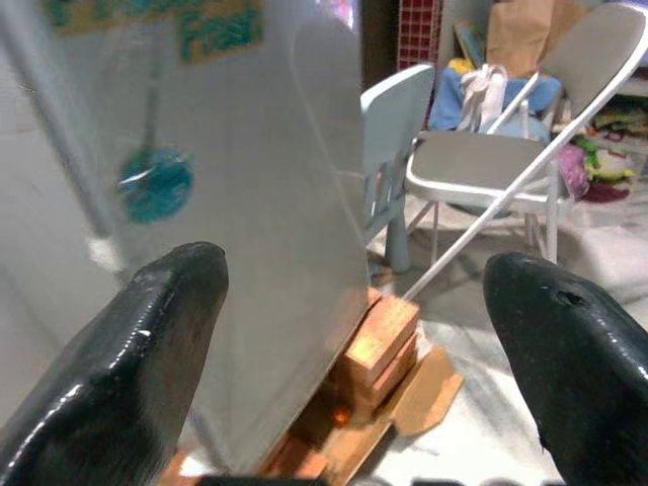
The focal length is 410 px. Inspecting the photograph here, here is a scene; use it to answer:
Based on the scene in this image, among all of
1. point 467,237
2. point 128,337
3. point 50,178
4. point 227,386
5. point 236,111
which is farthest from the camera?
point 467,237

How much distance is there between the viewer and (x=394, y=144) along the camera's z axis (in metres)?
0.966

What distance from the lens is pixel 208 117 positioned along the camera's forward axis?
39.1cm

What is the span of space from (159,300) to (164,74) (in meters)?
0.329

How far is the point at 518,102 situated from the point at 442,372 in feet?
2.469

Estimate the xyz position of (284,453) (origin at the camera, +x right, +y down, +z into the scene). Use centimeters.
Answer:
(-8.6, 41.3, 79.7)

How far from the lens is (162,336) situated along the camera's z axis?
0.065 meters

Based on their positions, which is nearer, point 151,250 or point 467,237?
point 151,250

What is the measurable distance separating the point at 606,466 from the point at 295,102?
1.626ft

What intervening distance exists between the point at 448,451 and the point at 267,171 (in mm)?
700

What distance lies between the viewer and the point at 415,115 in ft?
3.316

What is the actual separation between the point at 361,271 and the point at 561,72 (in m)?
0.682

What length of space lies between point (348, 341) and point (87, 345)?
814 mm

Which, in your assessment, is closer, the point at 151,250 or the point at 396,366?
the point at 151,250

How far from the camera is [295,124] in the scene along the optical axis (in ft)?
1.694

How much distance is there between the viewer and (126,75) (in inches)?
12.39

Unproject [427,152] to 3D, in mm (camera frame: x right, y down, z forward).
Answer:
(260, -232, 1071)

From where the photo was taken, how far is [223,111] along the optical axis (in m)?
0.406

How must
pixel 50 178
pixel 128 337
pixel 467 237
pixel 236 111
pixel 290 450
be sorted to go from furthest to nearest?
pixel 467 237 → pixel 290 450 → pixel 236 111 → pixel 50 178 → pixel 128 337

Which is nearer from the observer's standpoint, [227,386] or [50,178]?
[50,178]

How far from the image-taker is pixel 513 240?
137.7 centimetres

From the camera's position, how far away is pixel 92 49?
11.46 inches

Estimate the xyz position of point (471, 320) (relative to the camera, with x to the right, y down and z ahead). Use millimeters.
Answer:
(387, 214, 1110)
